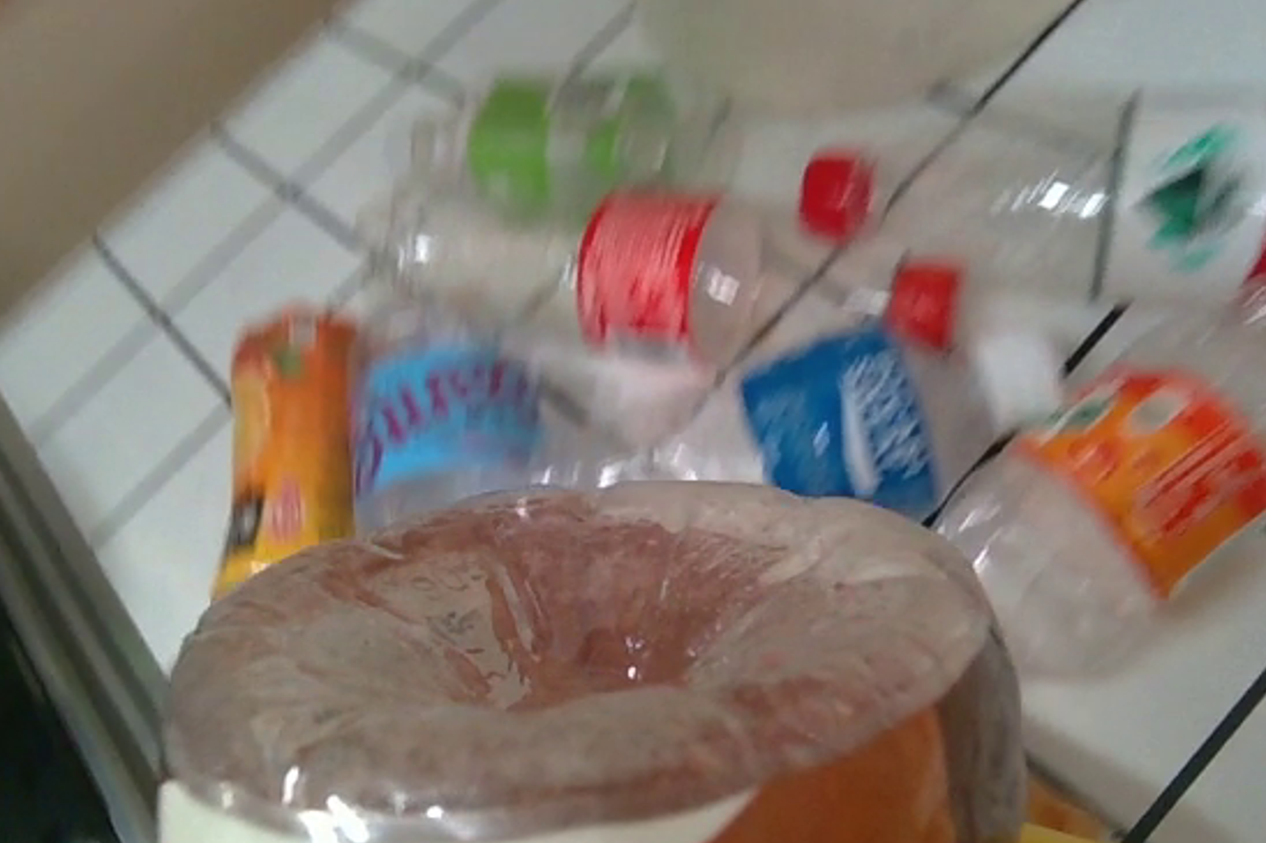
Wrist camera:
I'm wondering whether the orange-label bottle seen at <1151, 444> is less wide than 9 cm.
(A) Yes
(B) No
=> A
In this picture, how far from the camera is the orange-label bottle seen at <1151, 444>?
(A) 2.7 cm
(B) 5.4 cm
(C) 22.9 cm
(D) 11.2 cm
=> C
